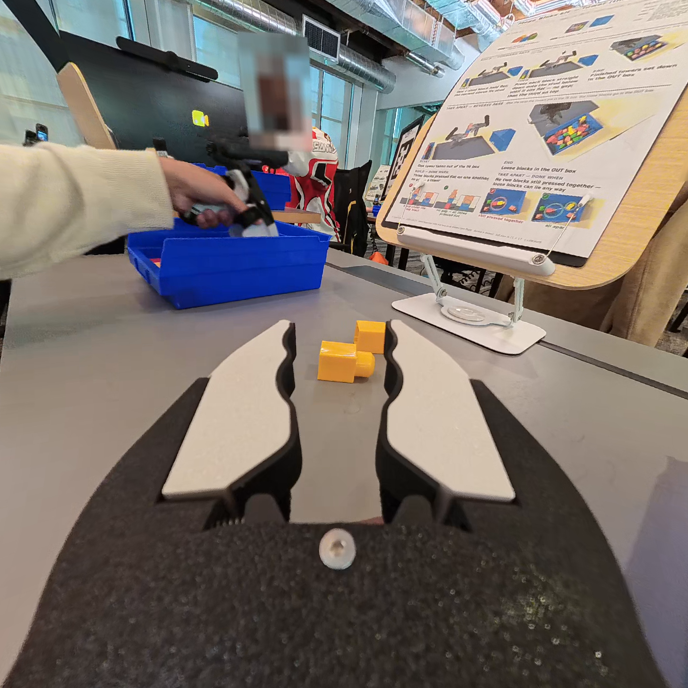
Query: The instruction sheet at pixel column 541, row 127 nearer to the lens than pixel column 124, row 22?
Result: yes
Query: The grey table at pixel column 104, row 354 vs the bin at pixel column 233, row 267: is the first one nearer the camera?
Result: yes
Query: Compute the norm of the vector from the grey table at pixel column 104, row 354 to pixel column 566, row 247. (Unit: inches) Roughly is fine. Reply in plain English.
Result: Approximately 20 inches.
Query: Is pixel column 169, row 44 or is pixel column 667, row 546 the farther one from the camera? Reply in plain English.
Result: Pixel column 169, row 44 is the more distant one.
